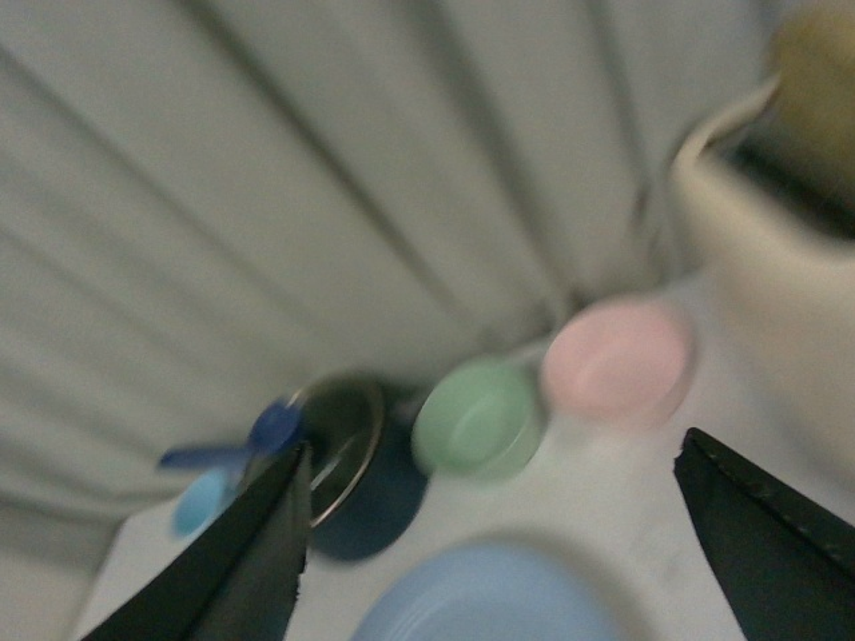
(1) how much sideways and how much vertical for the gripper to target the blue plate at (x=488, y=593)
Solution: Relative to where the gripper currently aims, the blue plate at (x=488, y=593) lies 1.5 inches right and 12.1 inches down.
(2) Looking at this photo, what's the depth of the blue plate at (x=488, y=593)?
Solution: The estimated depth of the blue plate at (x=488, y=593) from the camera is 15.9 inches.
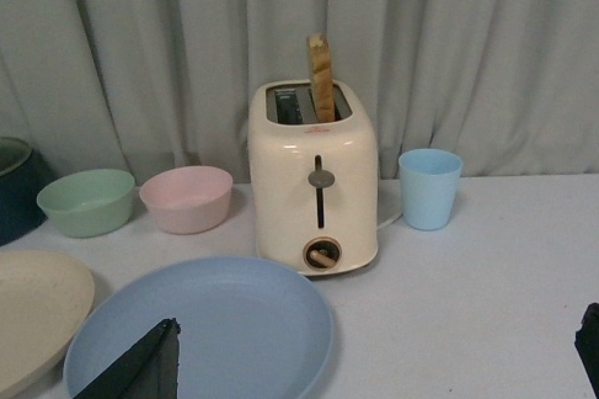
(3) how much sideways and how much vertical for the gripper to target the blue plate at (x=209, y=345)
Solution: Relative to where the gripper currently aims, the blue plate lies 4.3 inches left and 10.2 inches down.
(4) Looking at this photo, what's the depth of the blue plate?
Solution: The estimated depth of the blue plate from the camera is 17.5 inches.
